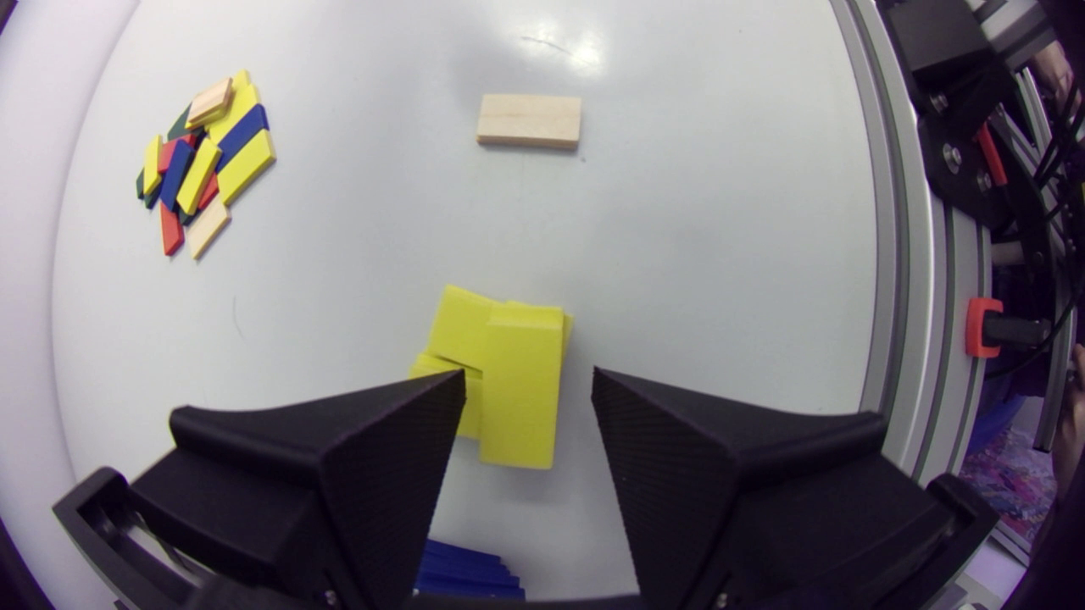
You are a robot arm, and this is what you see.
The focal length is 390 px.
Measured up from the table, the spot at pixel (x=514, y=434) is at 0.6 in.
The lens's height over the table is 5.6 in.
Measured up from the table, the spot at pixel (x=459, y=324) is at 0.8 in.
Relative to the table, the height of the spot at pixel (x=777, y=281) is 0.0 in.
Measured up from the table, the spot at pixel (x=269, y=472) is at 3.9 in.
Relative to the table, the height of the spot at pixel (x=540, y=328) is 0.7 in.
